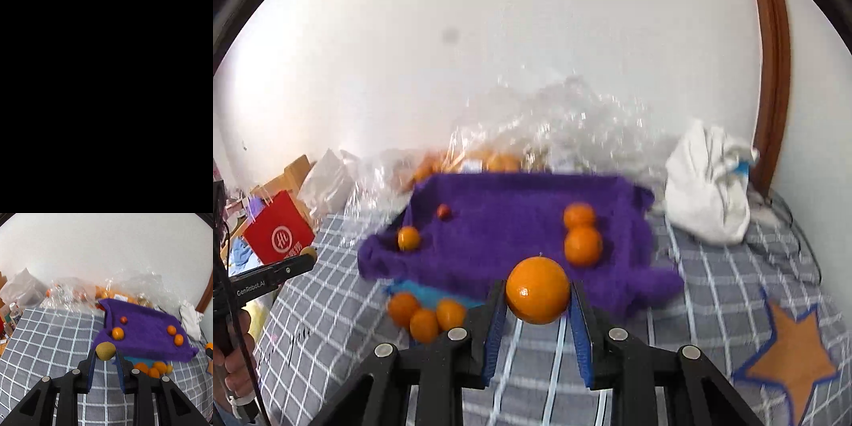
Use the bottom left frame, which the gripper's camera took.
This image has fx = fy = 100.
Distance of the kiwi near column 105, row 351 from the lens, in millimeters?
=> Around 111 mm.
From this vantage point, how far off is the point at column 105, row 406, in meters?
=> Around 0.141 m.
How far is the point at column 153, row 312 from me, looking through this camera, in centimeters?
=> Around 39.1 cm.
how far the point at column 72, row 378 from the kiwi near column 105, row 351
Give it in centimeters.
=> Around 5.4 cm.
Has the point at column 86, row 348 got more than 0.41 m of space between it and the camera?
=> Nope.
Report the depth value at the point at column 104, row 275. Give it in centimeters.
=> Around 45.3 cm.
